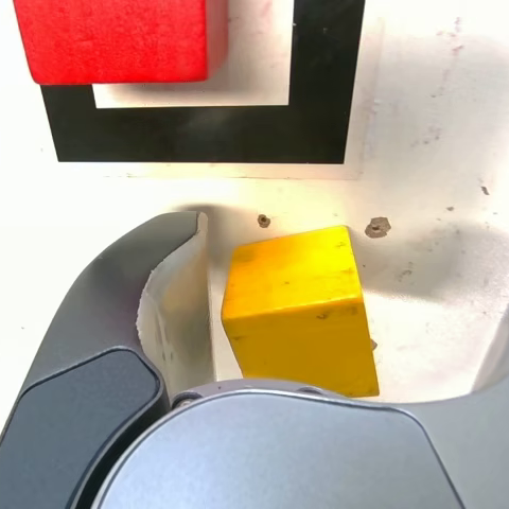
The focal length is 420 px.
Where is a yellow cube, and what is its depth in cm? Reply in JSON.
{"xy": [293, 313], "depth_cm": 11.7}
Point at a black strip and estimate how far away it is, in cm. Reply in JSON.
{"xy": [304, 132], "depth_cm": 12.9}
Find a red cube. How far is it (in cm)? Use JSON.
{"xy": [79, 41], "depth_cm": 8.6}
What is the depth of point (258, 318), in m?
0.12
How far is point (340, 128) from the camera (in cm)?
12.7
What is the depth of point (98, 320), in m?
0.08
